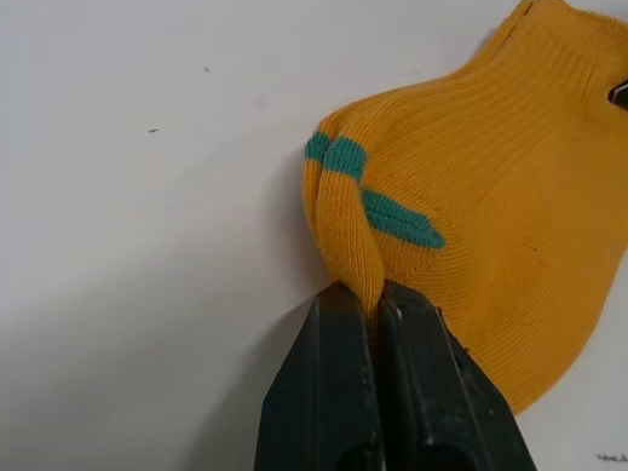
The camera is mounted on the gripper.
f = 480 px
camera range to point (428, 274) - 10.5 centimeters
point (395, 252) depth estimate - 10.3 centimeters
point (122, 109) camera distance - 12.0 centimeters
